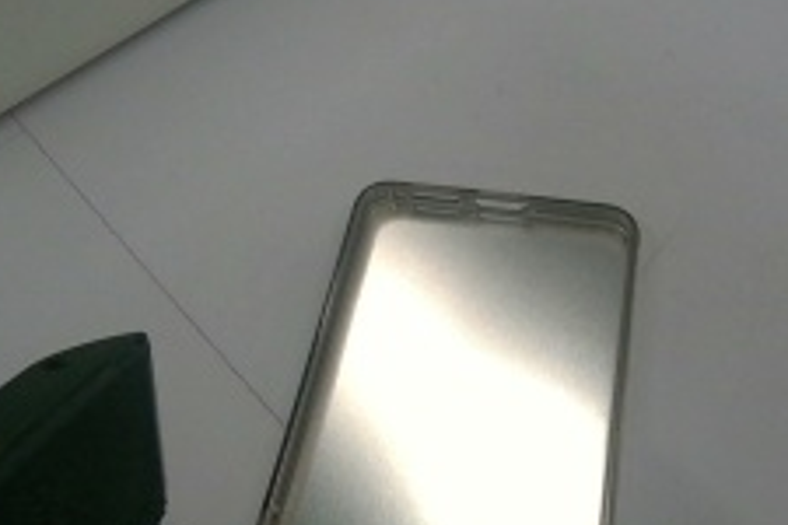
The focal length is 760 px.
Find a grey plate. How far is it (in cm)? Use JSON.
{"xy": [443, 488], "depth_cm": 18.5}
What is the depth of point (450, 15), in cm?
25.6
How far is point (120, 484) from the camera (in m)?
0.080
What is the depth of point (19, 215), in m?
0.231
